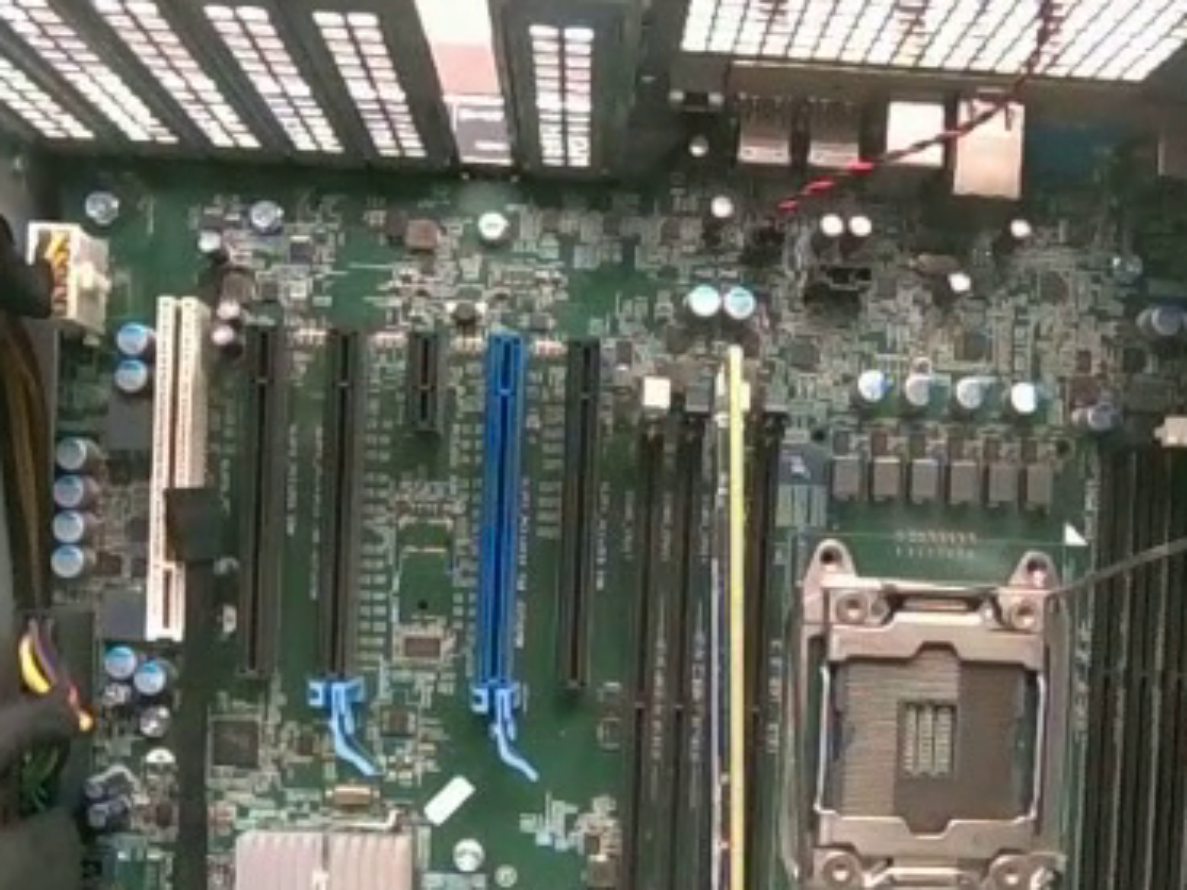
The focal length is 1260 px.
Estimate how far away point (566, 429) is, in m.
0.325
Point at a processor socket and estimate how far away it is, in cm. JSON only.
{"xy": [926, 706], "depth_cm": 33.7}
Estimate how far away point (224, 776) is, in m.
0.328
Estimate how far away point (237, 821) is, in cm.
32.9
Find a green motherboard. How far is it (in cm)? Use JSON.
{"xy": [997, 384], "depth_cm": 33.8}
